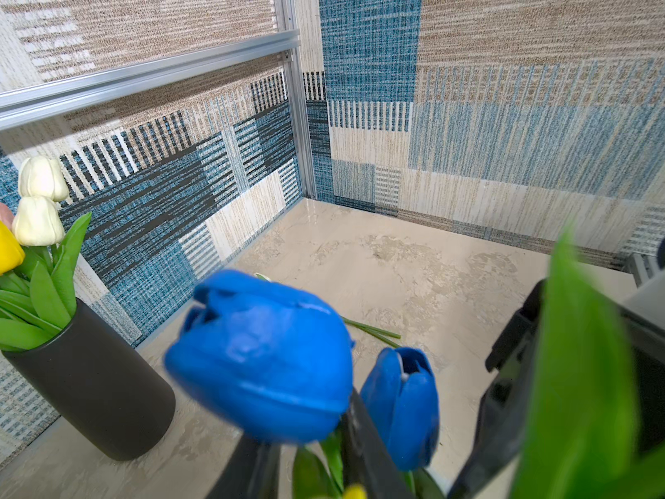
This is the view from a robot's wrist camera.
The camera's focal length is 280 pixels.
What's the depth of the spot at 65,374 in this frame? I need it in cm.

26.0 cm

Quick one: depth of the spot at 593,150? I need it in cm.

51.9 cm

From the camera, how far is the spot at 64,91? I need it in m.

0.298 m

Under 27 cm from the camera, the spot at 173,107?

no

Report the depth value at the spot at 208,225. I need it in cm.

59.5 cm

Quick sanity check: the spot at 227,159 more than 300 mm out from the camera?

yes

